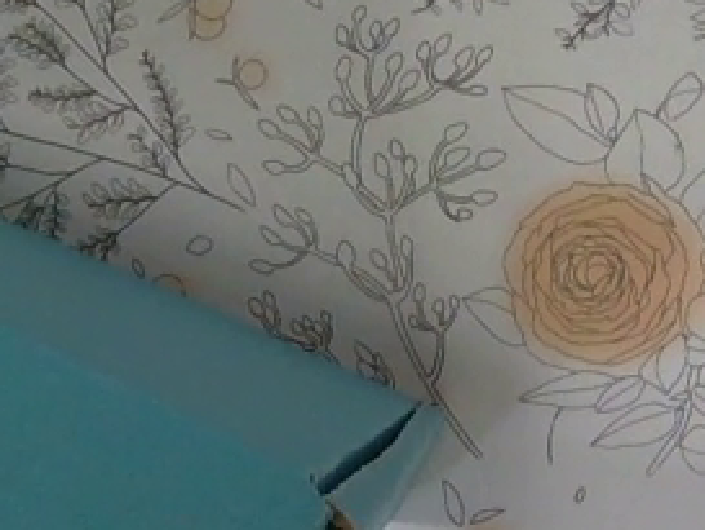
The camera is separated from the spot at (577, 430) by 0.223 meters.
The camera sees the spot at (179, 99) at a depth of 0.241 meters.
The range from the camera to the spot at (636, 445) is 0.221 meters.
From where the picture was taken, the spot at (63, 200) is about 0.244 meters away.
